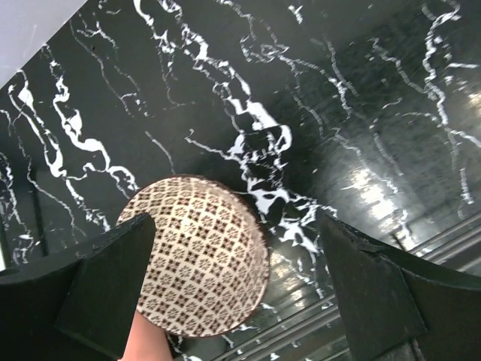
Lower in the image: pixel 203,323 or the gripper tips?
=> Pixel 203,323.
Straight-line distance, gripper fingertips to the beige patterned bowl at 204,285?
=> 0.119m.
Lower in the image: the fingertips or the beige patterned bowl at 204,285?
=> The beige patterned bowl at 204,285.
